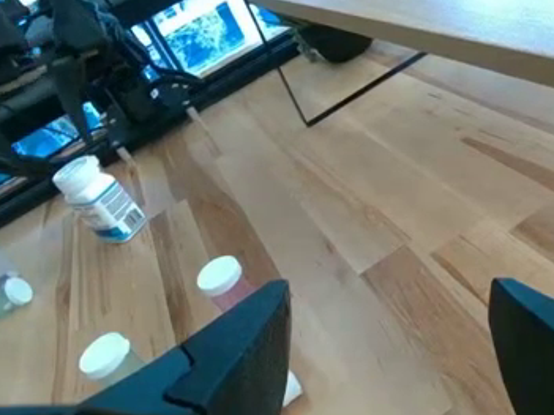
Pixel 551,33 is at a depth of 165 millimetres.
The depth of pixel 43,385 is 411 millimetres.
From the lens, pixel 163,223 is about 529 millimetres away.
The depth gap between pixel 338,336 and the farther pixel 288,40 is 471 millimetres.
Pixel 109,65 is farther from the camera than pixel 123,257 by 171 millimetres.
